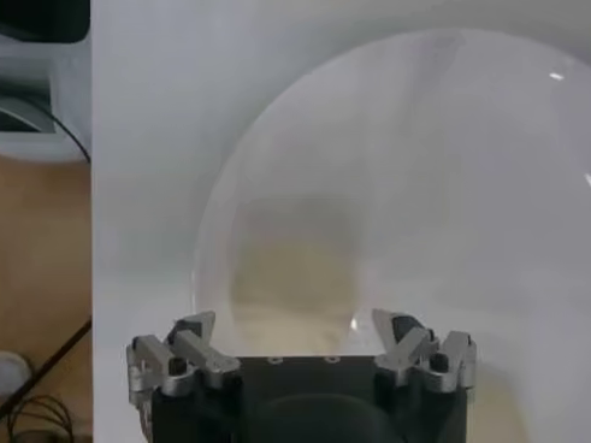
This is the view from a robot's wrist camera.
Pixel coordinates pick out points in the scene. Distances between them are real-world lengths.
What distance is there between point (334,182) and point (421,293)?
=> 0.092 m
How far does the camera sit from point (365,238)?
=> 0.260 m
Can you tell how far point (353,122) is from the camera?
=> 0.251 m
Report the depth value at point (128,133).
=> 0.257 m
